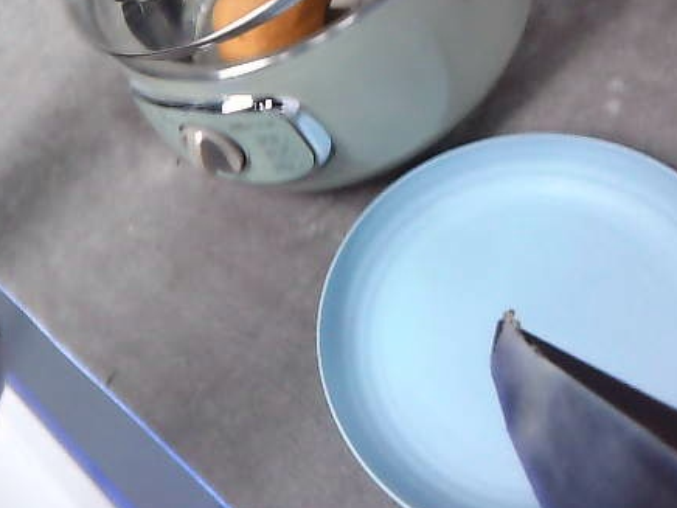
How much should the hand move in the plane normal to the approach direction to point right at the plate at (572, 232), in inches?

Right 6.5 inches and down 2.8 inches.

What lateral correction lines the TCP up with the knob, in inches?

Left 0.8 inches.

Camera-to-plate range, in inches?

14.1 inches.

